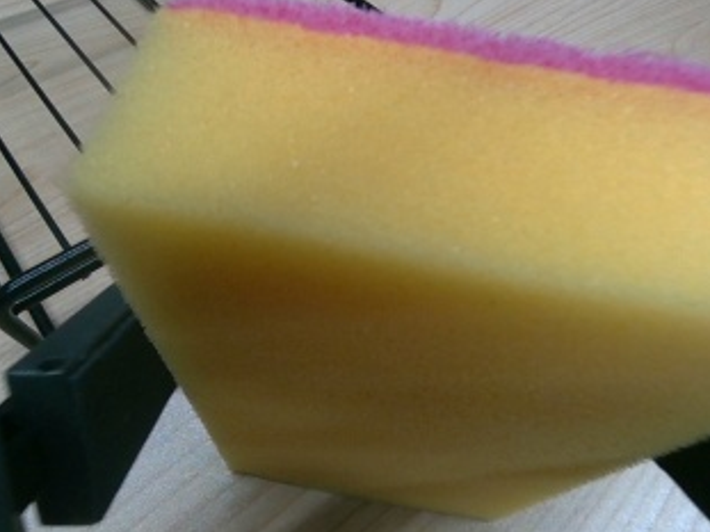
| the sponge at pixel column 466, row 277 depth (from camera) | 4.1 centimeters. |
| distance camera to pixel column 85, row 90 | 20.0 centimeters. |
| far object pixel column 265, row 400 vs pixel column 128, row 496 | Pixel column 128, row 496. |
| lens-to-pixel column 288, row 355 distance | 5.9 centimeters. |
| farther from camera (pixel column 366, row 368 vs pixel column 480, row 517) | Pixel column 480, row 517. |
